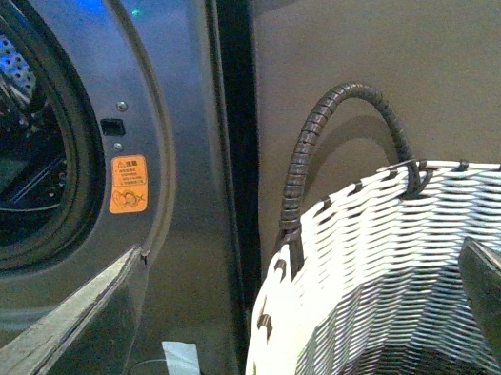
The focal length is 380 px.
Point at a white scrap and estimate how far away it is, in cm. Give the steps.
Location: (182, 359)
Edges: (165, 359), (198, 359)
Apparent size = 198 − 165 = 33 px
True size ≈ 4.1 cm
Distance from the camera = focal length × true size / apparent size = 380 × 4.1 / 33 = 47.2 cm
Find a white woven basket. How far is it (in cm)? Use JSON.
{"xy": [377, 266], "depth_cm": 34.8}
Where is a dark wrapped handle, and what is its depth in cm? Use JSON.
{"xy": [310, 130], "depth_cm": 23.0}
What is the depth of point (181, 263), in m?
0.374
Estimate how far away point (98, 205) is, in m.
0.356
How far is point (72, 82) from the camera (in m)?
0.297
